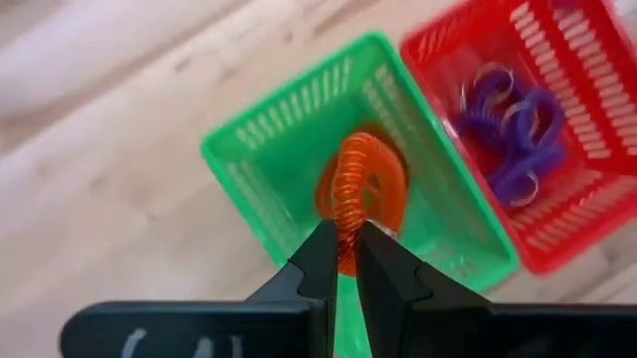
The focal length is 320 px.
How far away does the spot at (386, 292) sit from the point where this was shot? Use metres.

0.071 metres

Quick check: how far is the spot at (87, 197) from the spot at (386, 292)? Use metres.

0.220 metres

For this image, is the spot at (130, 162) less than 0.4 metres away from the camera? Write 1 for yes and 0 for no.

1

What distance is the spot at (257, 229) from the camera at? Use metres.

0.160 metres

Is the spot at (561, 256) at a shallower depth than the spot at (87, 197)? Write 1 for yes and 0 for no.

1

